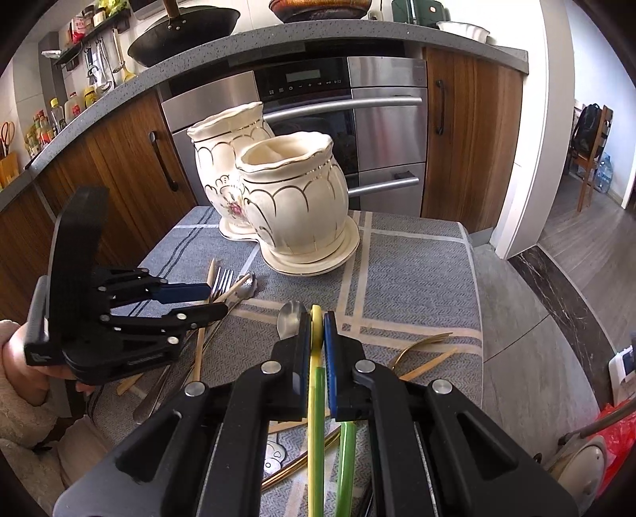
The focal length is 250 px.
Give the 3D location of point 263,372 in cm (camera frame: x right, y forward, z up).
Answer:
(-1.7, 7.5, -3.8)

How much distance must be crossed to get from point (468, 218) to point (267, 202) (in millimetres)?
832

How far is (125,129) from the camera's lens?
1.131ft

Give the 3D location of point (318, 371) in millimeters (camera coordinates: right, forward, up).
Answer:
(2, 112, -55)

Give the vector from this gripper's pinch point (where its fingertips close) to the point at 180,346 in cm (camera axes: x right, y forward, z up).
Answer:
(-9.0, 0.8, -2.0)

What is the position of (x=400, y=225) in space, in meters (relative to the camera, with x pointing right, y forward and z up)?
(0.098, 0.266, 0.041)

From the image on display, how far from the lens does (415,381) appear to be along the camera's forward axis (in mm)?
147

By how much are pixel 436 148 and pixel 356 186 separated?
0.252m

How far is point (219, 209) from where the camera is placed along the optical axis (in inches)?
9.64

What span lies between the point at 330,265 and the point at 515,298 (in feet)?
2.861

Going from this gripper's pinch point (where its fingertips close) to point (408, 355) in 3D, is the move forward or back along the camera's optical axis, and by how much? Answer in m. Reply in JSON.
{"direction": "forward", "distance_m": 0.034}

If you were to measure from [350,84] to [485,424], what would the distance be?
55.3 cm

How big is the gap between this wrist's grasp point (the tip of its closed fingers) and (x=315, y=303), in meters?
0.083

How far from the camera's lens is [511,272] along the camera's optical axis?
0.754m

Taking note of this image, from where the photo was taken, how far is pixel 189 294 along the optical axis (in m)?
0.207

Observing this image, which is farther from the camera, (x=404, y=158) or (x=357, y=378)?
(x=404, y=158)

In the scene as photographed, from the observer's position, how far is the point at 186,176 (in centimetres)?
46.6

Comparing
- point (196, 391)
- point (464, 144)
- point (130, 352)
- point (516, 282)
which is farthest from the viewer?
point (516, 282)

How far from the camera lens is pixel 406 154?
0.547 metres

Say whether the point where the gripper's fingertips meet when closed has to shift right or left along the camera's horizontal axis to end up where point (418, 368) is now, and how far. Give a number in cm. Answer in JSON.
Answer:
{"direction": "right", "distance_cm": 6.7}

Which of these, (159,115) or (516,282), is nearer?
(159,115)

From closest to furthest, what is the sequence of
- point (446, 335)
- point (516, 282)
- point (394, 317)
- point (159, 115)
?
point (446, 335), point (394, 317), point (159, 115), point (516, 282)

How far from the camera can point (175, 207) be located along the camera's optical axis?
50.3 centimetres

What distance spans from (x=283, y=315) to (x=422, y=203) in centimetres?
61.7

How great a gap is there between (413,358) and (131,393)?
25.4 centimetres

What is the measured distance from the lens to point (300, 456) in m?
0.120
